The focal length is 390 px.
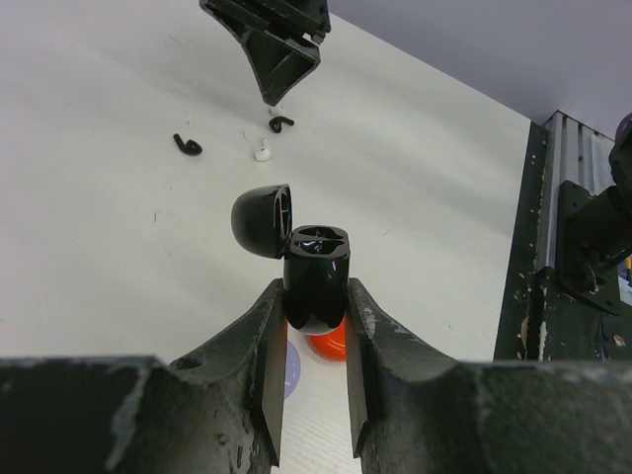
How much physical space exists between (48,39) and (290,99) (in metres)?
0.264

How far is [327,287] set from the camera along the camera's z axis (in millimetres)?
122

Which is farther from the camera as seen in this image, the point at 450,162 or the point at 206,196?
the point at 450,162

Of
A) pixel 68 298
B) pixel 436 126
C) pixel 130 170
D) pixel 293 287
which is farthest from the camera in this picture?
pixel 436 126

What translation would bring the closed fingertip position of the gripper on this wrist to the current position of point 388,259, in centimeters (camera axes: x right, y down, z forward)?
(6.5, 0.2, 21.2)

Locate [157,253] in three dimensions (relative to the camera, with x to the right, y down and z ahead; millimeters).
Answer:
(-128, 13, 298)

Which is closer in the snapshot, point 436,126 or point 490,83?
point 436,126

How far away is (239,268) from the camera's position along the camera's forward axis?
0.311 m

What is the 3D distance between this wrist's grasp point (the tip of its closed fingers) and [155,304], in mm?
174

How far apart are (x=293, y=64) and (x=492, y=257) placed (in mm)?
275

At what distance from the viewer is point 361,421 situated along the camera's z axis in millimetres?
91

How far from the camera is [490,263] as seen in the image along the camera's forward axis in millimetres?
398

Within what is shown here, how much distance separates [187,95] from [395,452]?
16.97 inches

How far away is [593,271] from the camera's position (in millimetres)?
414

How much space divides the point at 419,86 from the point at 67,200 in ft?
1.582

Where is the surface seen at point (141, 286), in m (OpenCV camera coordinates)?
(-0.131, 0.037, 0.280)

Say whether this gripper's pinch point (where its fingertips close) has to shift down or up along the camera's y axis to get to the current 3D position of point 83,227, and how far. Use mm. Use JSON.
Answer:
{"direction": "up", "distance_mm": 26}

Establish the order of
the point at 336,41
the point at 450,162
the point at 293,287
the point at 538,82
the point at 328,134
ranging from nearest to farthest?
the point at 293,287 < the point at 328,134 < the point at 450,162 < the point at 336,41 < the point at 538,82

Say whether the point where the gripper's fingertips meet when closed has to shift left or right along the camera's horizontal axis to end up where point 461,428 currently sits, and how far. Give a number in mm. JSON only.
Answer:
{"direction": "right", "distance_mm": 16}

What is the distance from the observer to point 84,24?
439 mm

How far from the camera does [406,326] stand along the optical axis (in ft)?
1.062

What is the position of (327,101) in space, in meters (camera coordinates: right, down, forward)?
(0.007, -0.170, 0.484)

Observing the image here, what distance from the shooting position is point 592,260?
42.4 centimetres

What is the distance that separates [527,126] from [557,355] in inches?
15.44

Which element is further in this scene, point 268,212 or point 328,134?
point 328,134

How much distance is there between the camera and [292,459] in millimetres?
242

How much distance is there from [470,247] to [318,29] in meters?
0.257
